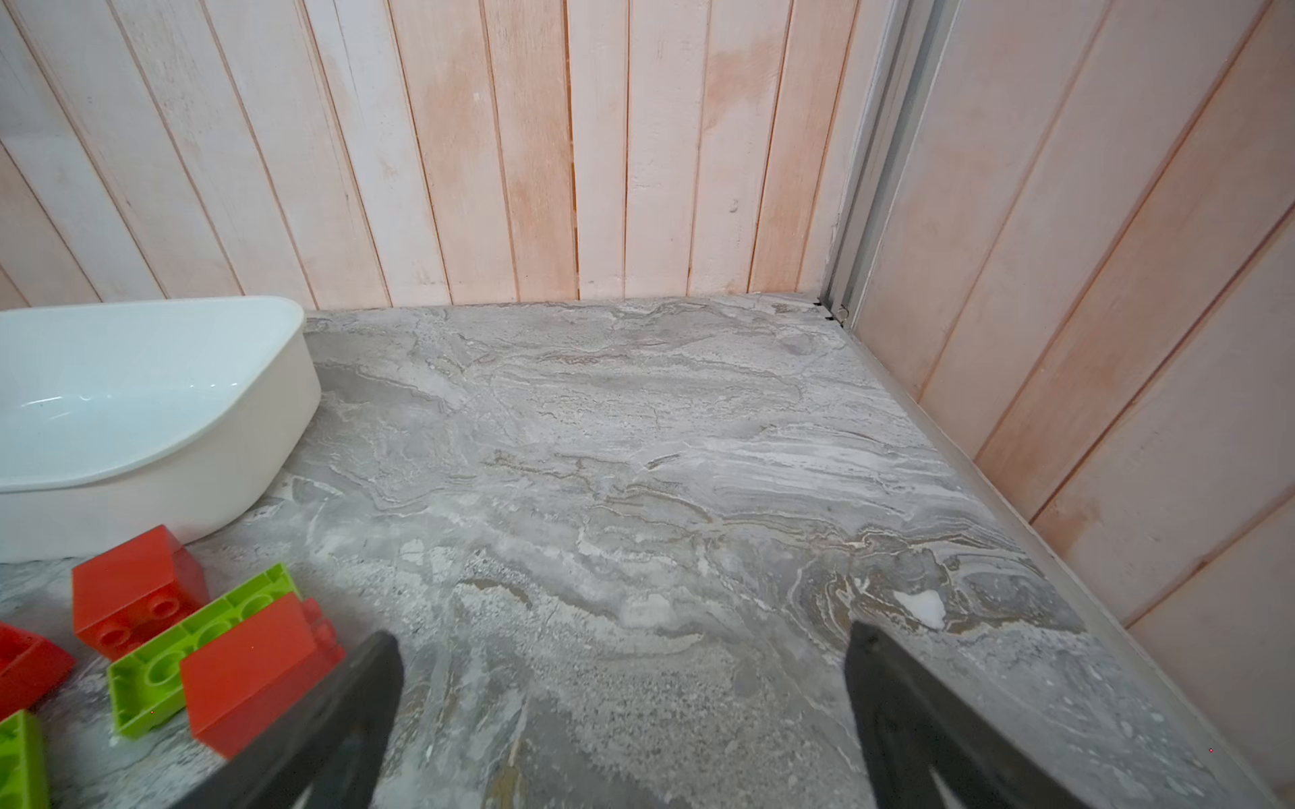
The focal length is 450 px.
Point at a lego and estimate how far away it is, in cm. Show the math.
Position in the image: (141, 585)
Edge pixels: (108, 551), (158, 634)
Span in the image = √((158 − 108)² + (634 − 551)²) = 97 px
Actual span ≈ 4.4 cm
Depth = focal length × actual span / span in the image = 450 × 4.4 / 97 = 20.4 cm
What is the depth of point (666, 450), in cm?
29.3
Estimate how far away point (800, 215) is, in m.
0.462
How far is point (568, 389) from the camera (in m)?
0.343
